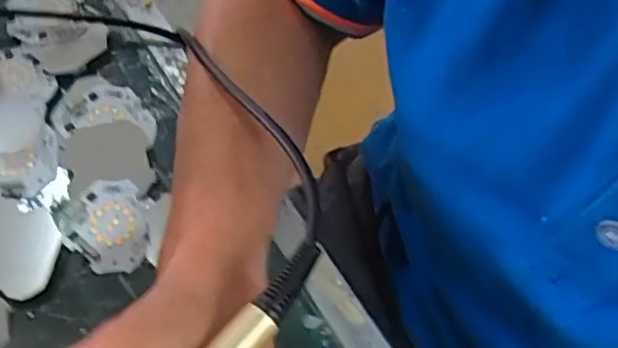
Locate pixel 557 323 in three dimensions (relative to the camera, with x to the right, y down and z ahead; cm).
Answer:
(10.3, 6.2, 28.6)

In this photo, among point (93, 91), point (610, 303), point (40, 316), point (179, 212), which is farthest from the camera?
point (93, 91)

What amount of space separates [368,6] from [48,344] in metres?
0.227

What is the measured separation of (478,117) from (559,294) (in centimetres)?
7.8

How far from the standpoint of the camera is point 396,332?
45.5 cm

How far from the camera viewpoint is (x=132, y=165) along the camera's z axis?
0.361 meters

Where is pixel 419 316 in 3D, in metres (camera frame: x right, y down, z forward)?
(0.071, 0.092, 0.437)

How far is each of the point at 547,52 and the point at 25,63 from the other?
285 mm

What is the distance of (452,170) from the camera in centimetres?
29.8

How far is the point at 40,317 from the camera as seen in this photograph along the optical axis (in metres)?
0.319

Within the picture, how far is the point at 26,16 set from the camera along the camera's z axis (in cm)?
38.8

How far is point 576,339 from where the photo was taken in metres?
0.281

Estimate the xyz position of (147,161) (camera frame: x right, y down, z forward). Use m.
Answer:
(-0.089, -0.007, 0.365)

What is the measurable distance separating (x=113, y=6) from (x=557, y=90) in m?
0.278

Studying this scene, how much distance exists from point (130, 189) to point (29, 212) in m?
0.053

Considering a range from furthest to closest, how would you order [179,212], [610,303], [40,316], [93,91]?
[93,91]
[40,316]
[179,212]
[610,303]

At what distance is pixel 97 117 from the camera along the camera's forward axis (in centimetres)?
36.7

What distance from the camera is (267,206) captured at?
293mm

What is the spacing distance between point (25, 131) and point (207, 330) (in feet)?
0.655

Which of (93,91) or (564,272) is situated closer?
(564,272)

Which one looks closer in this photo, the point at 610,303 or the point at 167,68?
the point at 610,303

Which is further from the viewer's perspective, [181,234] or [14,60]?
[14,60]

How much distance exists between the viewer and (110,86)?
14.97 inches
